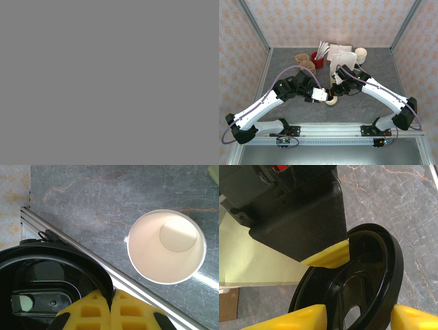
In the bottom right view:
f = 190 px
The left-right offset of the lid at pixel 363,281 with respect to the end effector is 0.004 m right.
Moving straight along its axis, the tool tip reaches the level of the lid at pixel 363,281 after 0.044 m.
